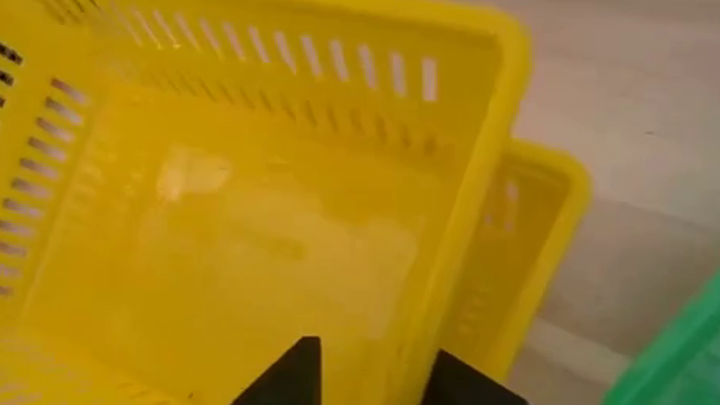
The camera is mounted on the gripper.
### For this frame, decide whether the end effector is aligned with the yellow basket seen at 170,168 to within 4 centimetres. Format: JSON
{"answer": false}

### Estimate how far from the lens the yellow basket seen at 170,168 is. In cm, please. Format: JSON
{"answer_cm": 17.0}

